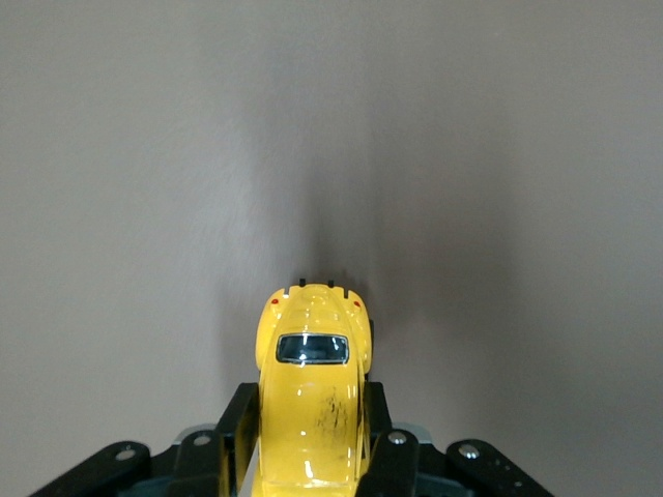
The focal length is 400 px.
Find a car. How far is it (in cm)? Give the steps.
Position in the image: (314, 342)
Opposite edges: (259, 389), (363, 391)
Span in pixels = √((363 − 259)² + (391 − 389)²) = 104 px
Actual span ≈ 3.7 cm
Depth = focal length × actual span / span in pixels = 400 × 3.7 / 104 = 14.2 cm
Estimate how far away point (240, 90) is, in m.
0.20
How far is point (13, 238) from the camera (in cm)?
19.9
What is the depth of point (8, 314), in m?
0.20
